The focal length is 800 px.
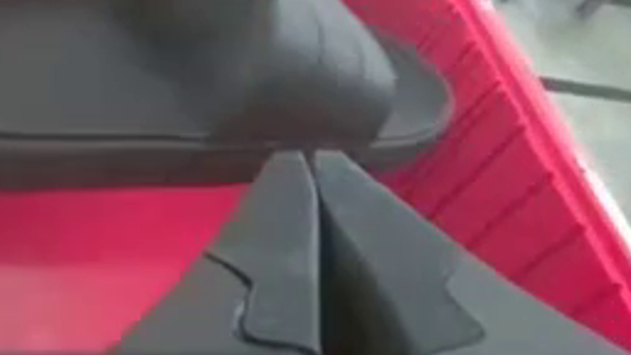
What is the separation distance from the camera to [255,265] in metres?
0.07

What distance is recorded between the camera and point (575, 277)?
0.43 metres

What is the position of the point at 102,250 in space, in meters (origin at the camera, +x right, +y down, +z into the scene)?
(-0.138, 0.047, 0.516)

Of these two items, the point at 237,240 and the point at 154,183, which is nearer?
the point at 237,240

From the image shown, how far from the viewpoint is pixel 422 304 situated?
2.70 inches

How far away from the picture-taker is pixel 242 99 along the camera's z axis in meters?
0.27

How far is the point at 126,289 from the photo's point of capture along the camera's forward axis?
20.02 inches

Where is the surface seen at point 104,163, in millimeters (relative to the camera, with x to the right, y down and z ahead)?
(-70, -4, 262)

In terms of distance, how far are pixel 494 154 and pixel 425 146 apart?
143 millimetres

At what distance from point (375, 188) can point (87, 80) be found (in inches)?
7.91

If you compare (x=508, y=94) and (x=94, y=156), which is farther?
(x=508, y=94)

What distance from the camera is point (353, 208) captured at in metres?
0.09

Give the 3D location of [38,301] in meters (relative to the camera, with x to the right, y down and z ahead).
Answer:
(-0.164, 0.073, 0.470)

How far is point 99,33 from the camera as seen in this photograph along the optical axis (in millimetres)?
289

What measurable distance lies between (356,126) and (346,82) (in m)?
0.02

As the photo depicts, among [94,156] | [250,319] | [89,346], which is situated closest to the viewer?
[250,319]

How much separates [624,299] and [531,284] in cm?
5.4

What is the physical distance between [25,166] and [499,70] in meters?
0.32

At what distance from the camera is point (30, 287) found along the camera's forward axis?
0.47 metres

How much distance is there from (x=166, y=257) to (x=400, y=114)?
0.25 m

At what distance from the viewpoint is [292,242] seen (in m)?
0.08

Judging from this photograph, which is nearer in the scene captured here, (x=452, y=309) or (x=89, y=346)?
(x=452, y=309)

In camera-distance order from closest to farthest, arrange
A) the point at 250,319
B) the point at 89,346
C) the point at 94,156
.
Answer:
1. the point at 250,319
2. the point at 94,156
3. the point at 89,346
